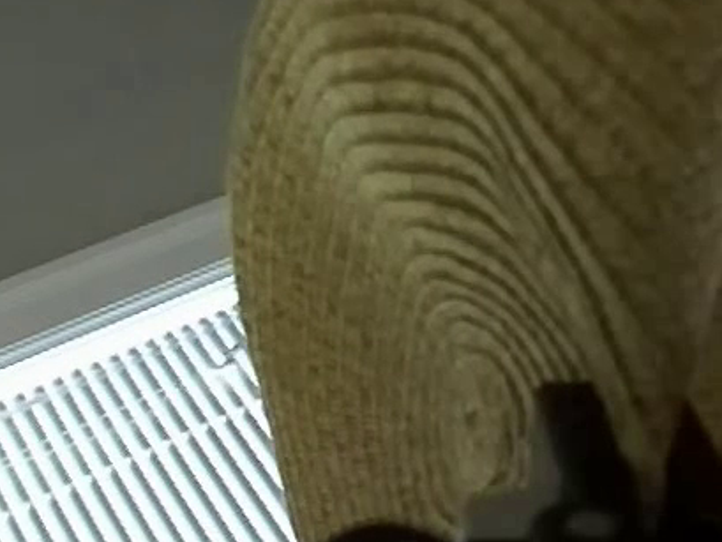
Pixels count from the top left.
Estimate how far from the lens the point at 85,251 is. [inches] About 52.2 inches.
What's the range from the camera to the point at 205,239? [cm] Close to 134.4 centimeters.
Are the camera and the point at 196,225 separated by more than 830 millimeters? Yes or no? Yes.
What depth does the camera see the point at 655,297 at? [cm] Close to 14.9 centimeters.
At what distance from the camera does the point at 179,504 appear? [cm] 113.9 centimeters or so.
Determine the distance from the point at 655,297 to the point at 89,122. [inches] It comes to 56.6 inches.
